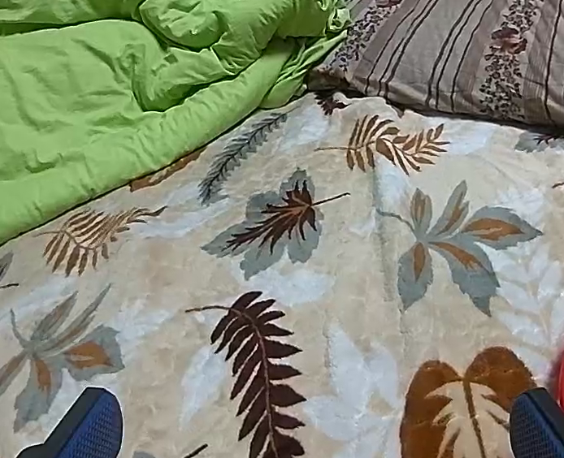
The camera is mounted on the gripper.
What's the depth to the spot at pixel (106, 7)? about 76 cm
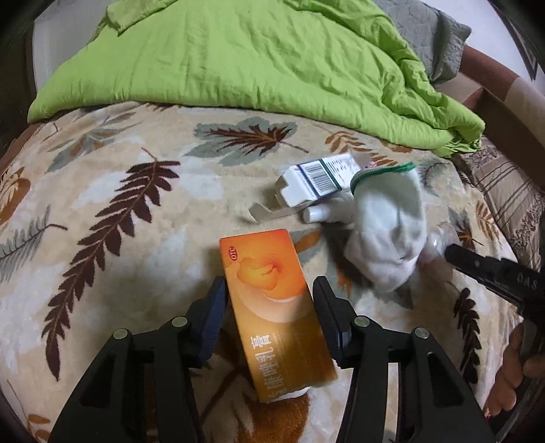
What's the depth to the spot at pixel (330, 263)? about 16 cm
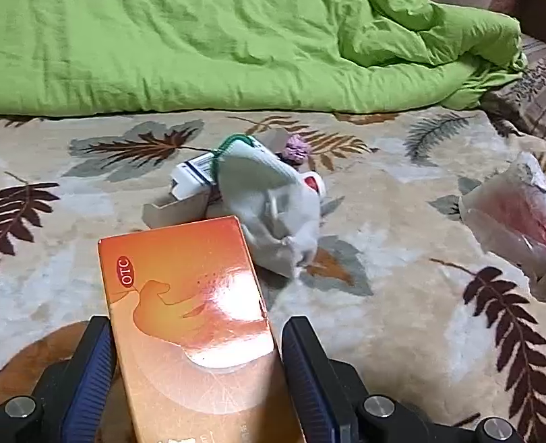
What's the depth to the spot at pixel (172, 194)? about 30 cm
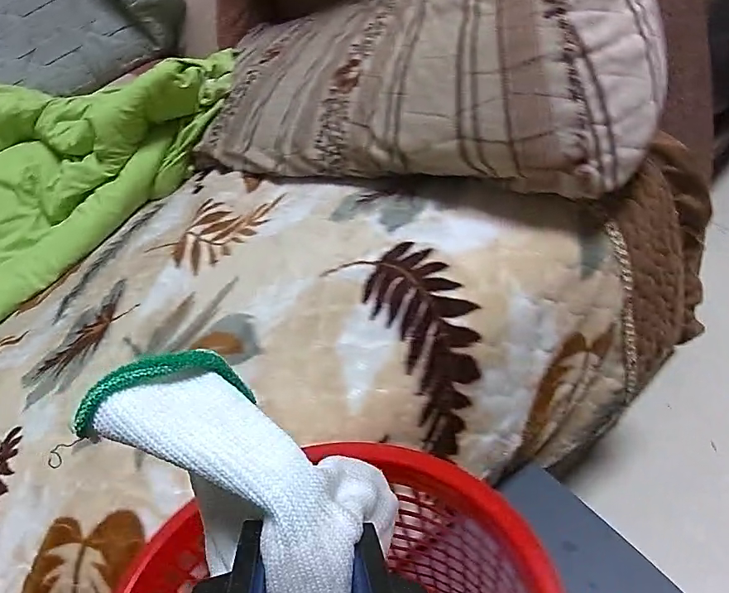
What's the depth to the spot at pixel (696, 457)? about 58 cm
